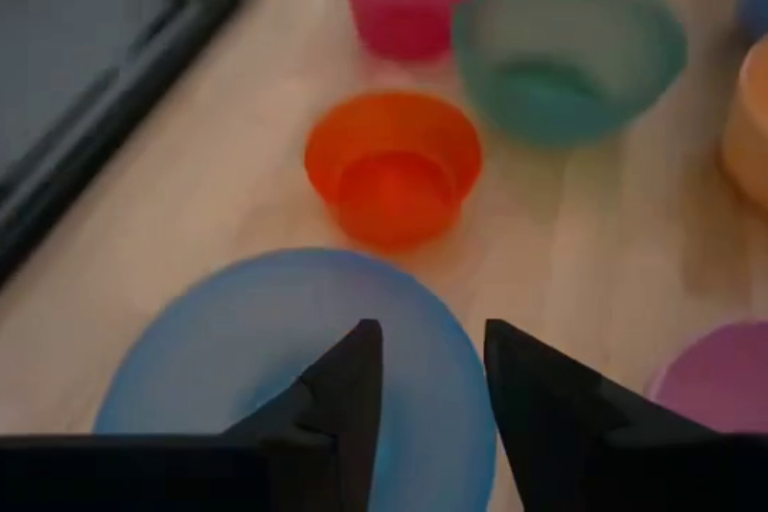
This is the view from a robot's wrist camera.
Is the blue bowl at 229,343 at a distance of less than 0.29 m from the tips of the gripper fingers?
Yes.
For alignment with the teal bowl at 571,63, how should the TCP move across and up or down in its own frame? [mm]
The gripper should go 138 mm to the right and 80 mm up.
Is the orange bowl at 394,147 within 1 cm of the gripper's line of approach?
No.
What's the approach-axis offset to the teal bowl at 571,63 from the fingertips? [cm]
Approx. 32.8 cm.
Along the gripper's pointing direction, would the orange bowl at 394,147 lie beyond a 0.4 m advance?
No.
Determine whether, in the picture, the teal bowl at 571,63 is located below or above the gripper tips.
In the picture, the teal bowl at 571,63 is above the gripper tips.
